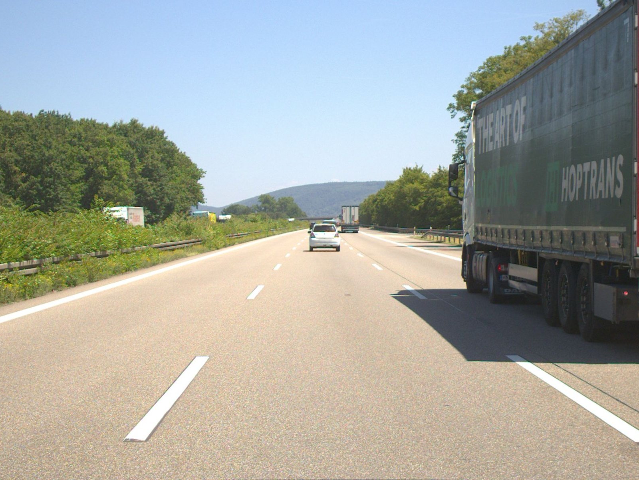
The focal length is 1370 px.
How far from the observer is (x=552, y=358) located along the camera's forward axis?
1545 centimetres

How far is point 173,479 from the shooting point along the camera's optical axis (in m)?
8.26

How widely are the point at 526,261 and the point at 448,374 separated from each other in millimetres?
10327

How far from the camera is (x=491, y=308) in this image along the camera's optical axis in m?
24.6

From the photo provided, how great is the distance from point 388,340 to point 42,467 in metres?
9.64

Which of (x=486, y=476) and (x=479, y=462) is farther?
(x=479, y=462)

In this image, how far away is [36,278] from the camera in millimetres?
28009

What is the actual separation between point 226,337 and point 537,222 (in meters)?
6.11

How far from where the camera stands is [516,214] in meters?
23.6

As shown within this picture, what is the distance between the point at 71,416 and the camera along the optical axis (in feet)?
35.8

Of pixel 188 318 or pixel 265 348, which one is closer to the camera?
pixel 265 348

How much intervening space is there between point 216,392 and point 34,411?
183cm

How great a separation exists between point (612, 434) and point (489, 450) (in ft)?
4.07

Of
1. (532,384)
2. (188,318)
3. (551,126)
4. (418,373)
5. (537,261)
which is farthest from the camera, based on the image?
(537,261)

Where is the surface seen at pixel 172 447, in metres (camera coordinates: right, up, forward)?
(-1.01, -1.41, 9.38)

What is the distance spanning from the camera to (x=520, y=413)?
36.2ft

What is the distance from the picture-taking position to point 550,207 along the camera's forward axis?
20.3m

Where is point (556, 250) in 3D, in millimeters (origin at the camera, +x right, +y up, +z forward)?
(3425, -151, 19696)

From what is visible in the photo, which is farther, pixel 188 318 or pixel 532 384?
pixel 188 318

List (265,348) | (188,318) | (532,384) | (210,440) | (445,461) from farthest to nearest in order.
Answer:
(188,318) → (265,348) → (532,384) → (210,440) → (445,461)

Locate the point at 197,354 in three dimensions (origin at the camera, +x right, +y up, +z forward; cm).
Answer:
(-143, -133, 1604)

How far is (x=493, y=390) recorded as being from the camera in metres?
12.6

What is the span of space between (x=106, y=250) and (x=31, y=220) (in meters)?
9.00
